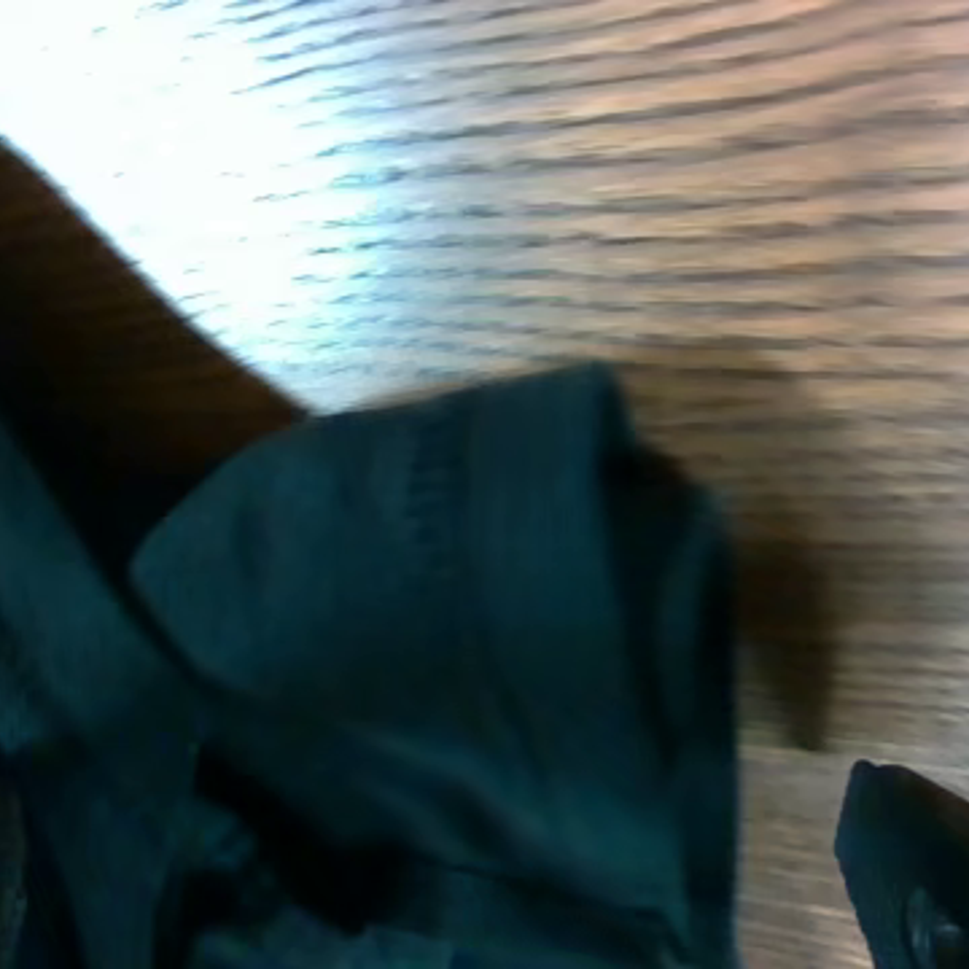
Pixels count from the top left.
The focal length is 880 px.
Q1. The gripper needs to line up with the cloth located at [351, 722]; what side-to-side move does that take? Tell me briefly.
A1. Should be 1.3 cm left.

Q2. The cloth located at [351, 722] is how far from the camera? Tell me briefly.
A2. Roughly 10.7 cm.

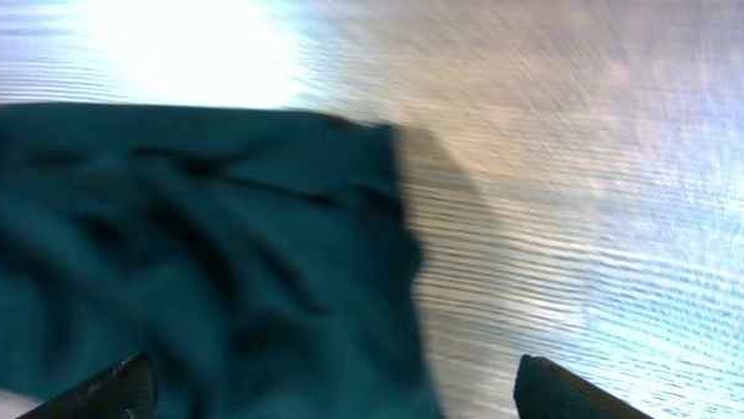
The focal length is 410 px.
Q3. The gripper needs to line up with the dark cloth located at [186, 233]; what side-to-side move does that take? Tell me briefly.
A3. Should be 7.3 cm left.

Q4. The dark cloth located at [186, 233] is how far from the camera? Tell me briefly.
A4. Roughly 18.6 cm.

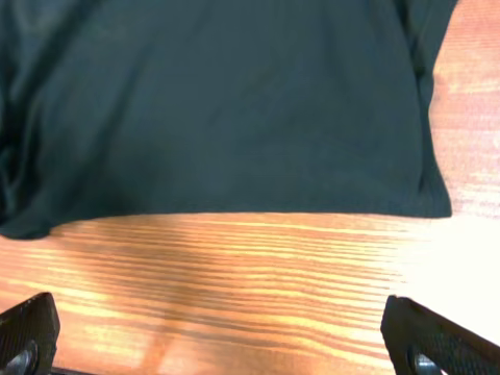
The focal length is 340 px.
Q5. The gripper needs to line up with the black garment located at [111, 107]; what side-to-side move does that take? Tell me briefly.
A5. Should be 12.1 cm left.

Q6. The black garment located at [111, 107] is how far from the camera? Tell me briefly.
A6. Roughly 34.5 cm.

